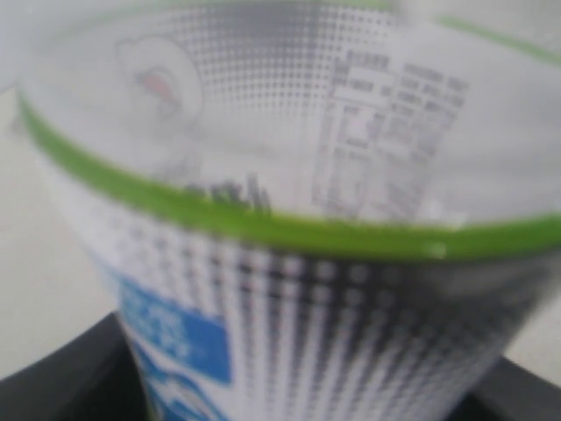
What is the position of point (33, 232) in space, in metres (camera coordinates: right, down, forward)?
(-0.141, 0.024, 0.250)

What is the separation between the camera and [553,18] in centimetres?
37.4

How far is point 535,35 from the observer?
352mm

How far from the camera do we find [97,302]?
0.21m

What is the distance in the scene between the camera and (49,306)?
0.21 m

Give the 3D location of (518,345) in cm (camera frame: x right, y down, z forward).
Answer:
(9.5, 6.1, 17.3)

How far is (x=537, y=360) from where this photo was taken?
16.6 centimetres

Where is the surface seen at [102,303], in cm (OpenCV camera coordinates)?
(-8.5, 5.4, 20.9)

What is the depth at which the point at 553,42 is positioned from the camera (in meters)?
0.34

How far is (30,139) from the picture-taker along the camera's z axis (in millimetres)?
320

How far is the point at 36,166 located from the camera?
298 millimetres

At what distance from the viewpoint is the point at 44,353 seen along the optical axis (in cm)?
19.2
